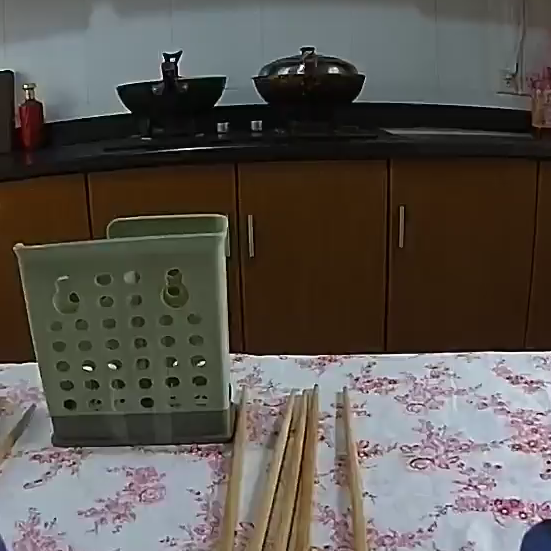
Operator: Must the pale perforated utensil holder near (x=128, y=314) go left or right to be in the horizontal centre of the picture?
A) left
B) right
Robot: B) right
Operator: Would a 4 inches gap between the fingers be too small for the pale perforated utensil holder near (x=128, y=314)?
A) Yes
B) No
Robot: A) Yes
